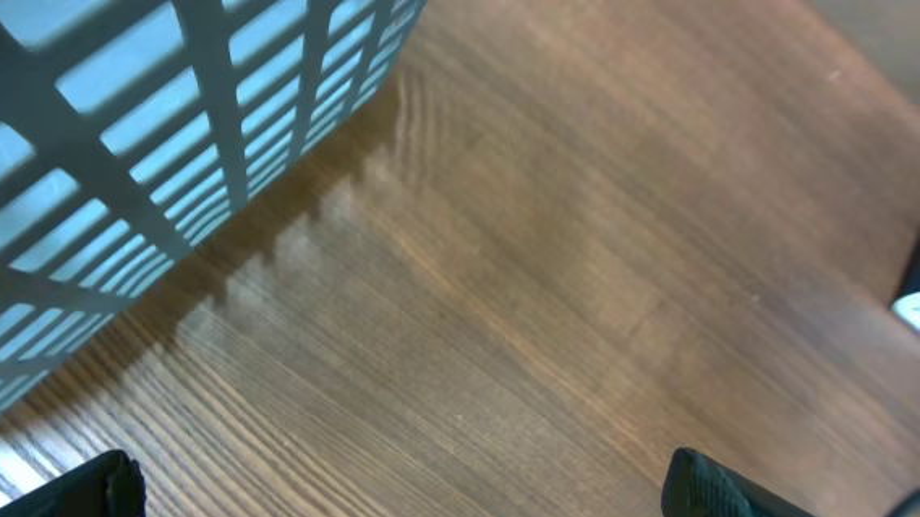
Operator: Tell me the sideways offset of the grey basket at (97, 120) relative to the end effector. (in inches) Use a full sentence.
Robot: For the fingers to line up with the grey basket at (97, 120), the hand should shift 2.4 inches to the left.
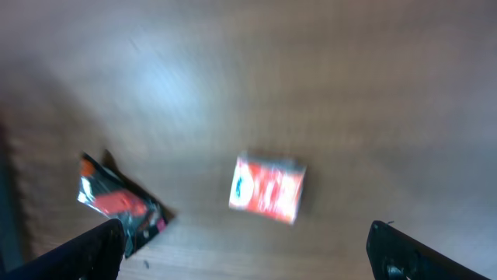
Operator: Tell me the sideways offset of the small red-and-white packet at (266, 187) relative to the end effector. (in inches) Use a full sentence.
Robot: For the fingers to line up with the small red-and-white packet at (266, 187), the hand should shift 0.8 inches to the right.
